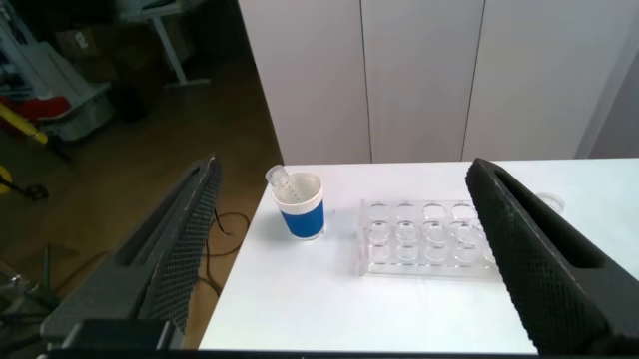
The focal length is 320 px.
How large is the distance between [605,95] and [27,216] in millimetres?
2970

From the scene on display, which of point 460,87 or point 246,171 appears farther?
point 246,171

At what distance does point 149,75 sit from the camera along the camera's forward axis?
10.562 ft

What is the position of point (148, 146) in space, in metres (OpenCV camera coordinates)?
(-1.281, -0.252, 2.488)

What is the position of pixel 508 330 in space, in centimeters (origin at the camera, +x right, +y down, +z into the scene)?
(22.4, 17.5, 36.7)

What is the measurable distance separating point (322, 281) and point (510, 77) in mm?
1023

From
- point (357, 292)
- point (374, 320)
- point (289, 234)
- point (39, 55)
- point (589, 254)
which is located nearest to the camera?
point (589, 254)

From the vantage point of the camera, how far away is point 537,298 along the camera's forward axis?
0.084 metres

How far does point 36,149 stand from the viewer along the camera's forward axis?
2800 millimetres

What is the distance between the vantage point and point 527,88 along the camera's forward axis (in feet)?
3.442

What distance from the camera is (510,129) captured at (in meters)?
1.165

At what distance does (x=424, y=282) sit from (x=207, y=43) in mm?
3686

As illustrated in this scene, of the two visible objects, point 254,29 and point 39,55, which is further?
point 39,55

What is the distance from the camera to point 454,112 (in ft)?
4.258

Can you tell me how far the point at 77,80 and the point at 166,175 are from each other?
176.4cm

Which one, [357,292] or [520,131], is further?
[520,131]

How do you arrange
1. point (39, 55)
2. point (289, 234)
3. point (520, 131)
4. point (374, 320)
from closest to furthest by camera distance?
point (374, 320) < point (289, 234) < point (520, 131) < point (39, 55)

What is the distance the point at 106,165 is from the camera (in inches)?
94.22

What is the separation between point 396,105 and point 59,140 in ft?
9.957

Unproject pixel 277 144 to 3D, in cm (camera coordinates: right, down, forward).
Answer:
(-24.9, -23.4, 219.4)

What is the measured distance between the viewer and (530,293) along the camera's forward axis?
0.087m

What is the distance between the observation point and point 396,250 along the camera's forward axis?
405 mm

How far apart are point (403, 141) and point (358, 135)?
0.202 m
